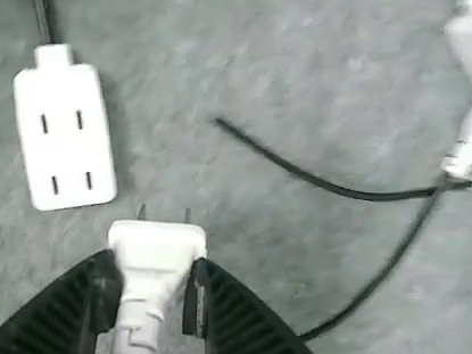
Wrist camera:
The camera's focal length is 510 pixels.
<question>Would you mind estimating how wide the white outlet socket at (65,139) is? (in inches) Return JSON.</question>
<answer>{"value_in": 1.2}</answer>
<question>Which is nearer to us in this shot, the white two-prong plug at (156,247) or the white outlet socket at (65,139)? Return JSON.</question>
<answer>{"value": "white two-prong plug"}</answer>
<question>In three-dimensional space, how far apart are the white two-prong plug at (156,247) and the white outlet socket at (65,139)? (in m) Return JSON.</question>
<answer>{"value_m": 0.070}</answer>
